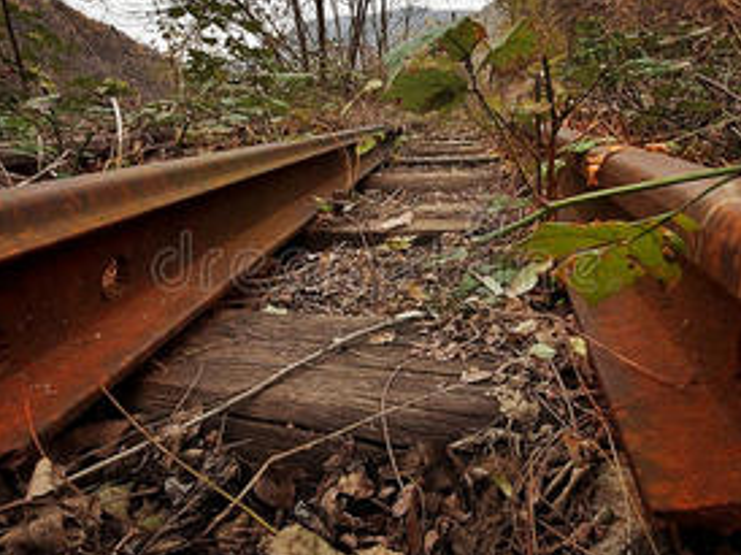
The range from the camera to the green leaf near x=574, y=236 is 72.5cm.
